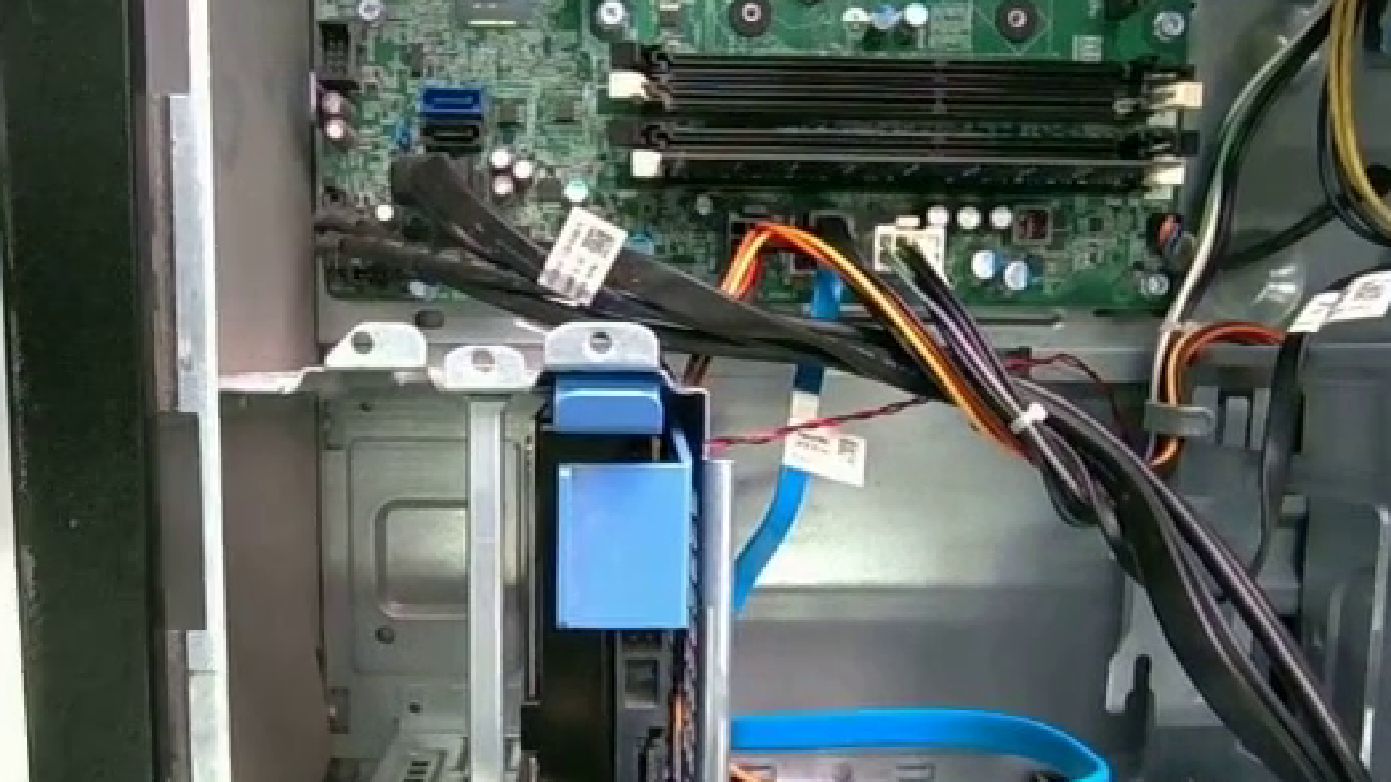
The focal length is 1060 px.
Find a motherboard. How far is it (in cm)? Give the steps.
Position in the image: (863, 33)
Edges: (317, 66), (1184, 66)
Size in the image = 1184 - 317 = 867 px
Actual size ≈ 23.5 cm
Distance = focal length · actual size / size in the image = 1060 · 23.5 / 867 = 28.7 cm
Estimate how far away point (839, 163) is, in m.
0.279
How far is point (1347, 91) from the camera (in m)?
0.273
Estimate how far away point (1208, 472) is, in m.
0.271
